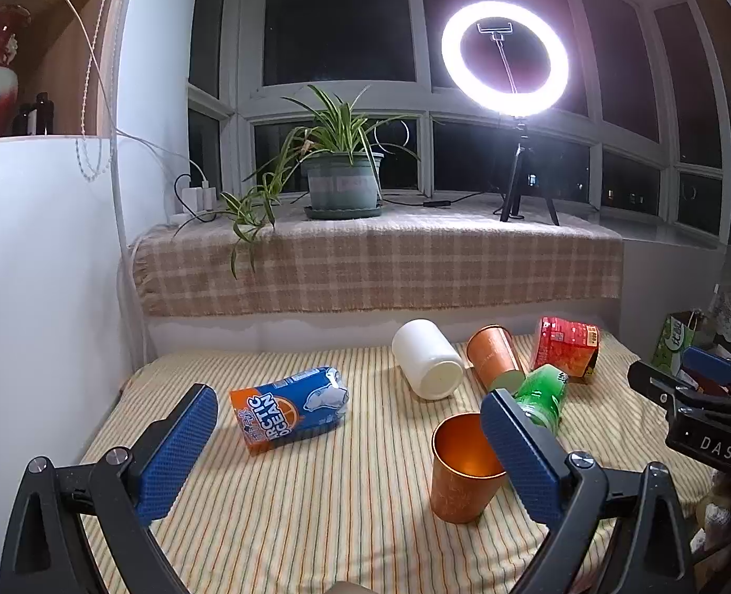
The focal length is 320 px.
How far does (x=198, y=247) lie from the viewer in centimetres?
44.6

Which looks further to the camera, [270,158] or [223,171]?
[270,158]

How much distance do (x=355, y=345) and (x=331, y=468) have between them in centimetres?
25.4

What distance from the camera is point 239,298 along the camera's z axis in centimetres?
47.9

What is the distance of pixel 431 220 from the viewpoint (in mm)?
516

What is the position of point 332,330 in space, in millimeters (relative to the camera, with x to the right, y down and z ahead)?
(-53, 53, 513)

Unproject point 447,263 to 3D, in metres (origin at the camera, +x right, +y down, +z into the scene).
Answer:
(0.126, -0.052, 0.484)

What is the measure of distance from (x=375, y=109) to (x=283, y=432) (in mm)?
1104

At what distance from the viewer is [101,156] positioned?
0.346 metres

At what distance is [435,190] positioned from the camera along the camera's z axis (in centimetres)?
118.3

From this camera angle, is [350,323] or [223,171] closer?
[350,323]

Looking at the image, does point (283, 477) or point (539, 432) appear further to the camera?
point (283, 477)

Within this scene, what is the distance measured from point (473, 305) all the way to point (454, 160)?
85.4 cm

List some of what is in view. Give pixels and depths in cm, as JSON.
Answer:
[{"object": "checked ledge", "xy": [377, 265], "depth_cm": 48.1}, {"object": "white cup", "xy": [429, 365], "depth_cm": 36.1}, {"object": "orange metal cup", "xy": [461, 478], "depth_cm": 18.9}, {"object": "blue-orange can", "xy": [293, 410], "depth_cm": 30.7}, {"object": "striped table", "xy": [293, 533], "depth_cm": 21.3}]

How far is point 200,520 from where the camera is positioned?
0.687ft

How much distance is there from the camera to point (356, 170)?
1.702 feet

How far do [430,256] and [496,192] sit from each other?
93.8 centimetres

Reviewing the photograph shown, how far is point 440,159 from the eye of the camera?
114.0 centimetres
